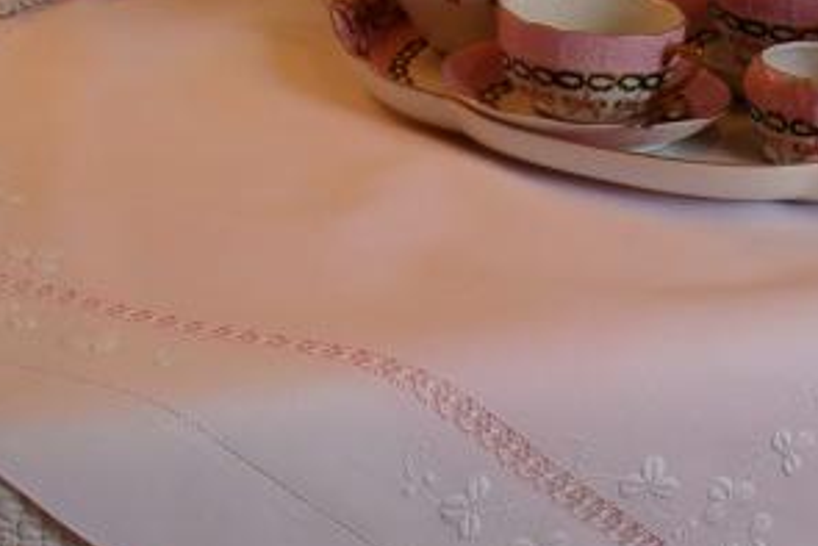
| depth to the spot at pixel <389, 328> | 117 cm |
| spatial distance the oval serving tray near <677, 162> to the spot at pixel <389, 328> | 19 cm |
| the oval serving tray depth (from camera) | 127 cm |
| farther from camera (the spot at pixel <298, 442> vs the saucer) | The saucer |
| the spot at pixel <439, 239> z distance from camera | 124 cm |
| depth to the spot at pixel <628, 478> | 117 cm |
